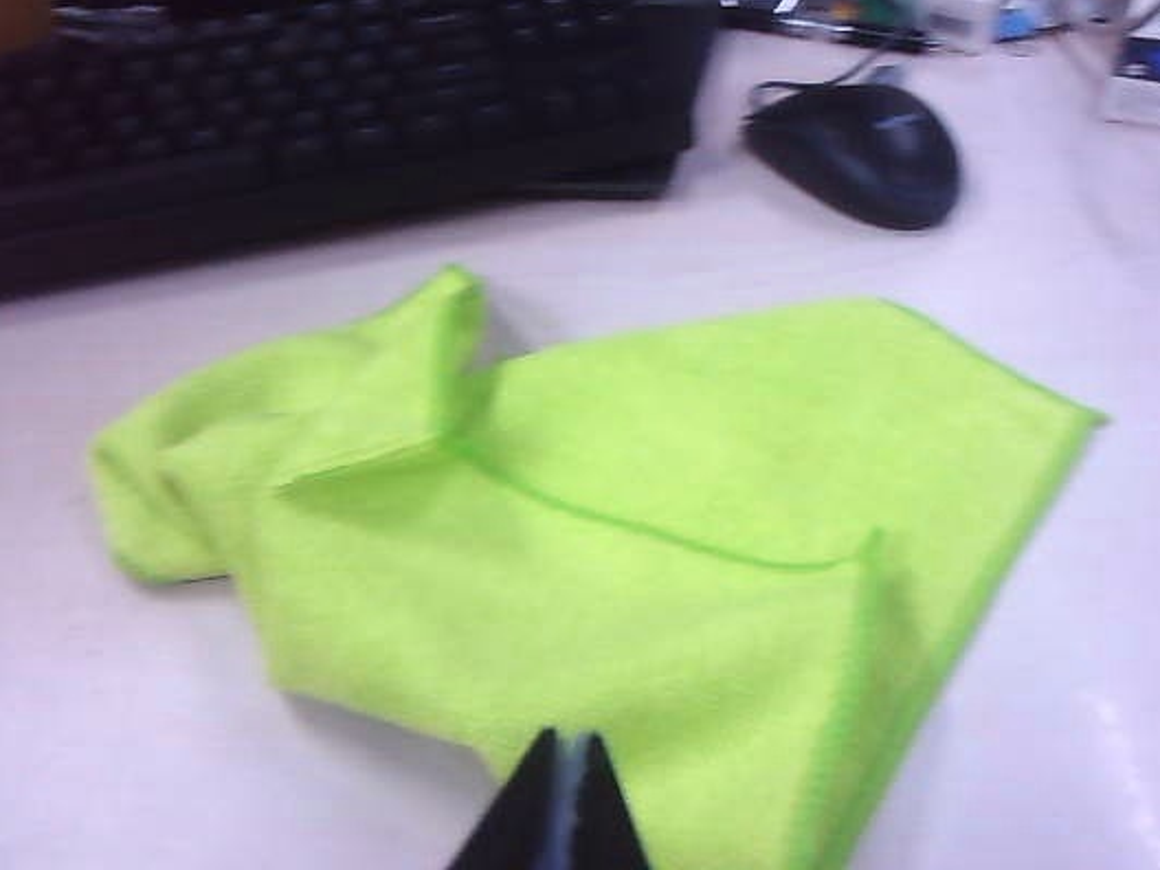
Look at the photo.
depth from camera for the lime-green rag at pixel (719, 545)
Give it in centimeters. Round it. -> roughly 26 cm
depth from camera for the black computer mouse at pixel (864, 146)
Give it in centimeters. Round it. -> roughly 39 cm
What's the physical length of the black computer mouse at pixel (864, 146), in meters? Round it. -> roughly 0.09 m
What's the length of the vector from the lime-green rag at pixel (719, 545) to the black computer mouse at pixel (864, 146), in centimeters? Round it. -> roughly 20 cm
